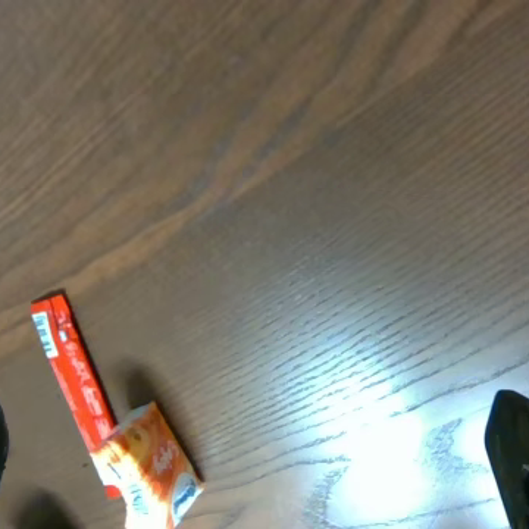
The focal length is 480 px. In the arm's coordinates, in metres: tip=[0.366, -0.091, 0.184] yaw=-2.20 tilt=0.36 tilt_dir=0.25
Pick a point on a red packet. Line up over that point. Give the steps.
Red packet: at (60, 340)
Going straight down, the gripper lands at: (332, 259)
Offset right in the picture ≈ -0.186 m
Offset up in the picture ≈ -0.069 m
Picture right, in the arm's axes = (cos(yaw), sin(yaw)) = (cos(-2.20), sin(-2.20)) = (-0.589, -0.808)
Picture up, in the arm's axes = (-sin(yaw), cos(yaw)) = (0.808, -0.589)
Move = offset right · picture right + offset up · picture up = -0.186 · (-0.589, -0.808) + (-0.069) · (0.808, -0.589) = (0.054, 0.191) m
Target = tip + move = (0.366, -0.091) + (0.054, 0.191) = (0.420, 0.100) m
Length of the move = √(0.054² + 0.191²) = 0.198 m
Lined up before moving (within 0.02 m)? 0.198 ≥ 0.02, so no
